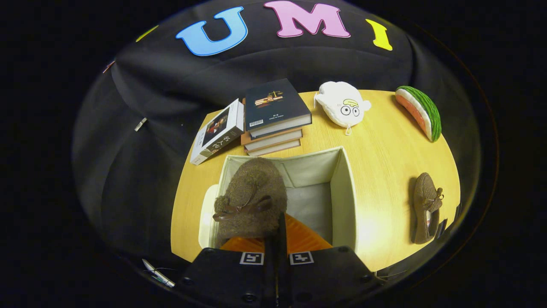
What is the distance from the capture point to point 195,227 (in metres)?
0.355

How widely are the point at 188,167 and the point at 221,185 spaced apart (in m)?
0.419

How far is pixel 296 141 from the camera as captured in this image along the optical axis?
40.5 cm

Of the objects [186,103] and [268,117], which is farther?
[186,103]

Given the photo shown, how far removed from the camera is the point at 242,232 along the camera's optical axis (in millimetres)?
100

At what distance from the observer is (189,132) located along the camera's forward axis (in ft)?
2.502

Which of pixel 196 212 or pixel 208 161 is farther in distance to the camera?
pixel 208 161

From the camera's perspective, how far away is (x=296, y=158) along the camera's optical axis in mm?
219

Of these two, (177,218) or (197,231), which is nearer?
(197,231)

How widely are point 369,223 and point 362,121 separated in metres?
0.382

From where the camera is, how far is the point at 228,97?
0.628m

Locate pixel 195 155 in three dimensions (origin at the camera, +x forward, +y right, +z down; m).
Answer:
(0.452, -0.300, -0.018)

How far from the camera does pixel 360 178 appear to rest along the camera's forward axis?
32.3 cm

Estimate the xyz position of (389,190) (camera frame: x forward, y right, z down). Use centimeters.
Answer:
(27.8, 29.8, 9.4)

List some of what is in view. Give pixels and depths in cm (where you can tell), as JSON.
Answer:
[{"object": "fuzzy brown shoe", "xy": [252, 196]}, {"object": "watermelon-slice cushion", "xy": [419, 111]}, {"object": "white plush toy", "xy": [342, 107], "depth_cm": 35.8}, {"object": "pale lid", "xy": [207, 218], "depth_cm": 36.6}, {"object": "open cream fabric storage box", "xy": [342, 192], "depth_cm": 20.8}]

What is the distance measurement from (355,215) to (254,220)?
4.60 inches

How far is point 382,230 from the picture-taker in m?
0.226

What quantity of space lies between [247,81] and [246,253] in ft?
2.369
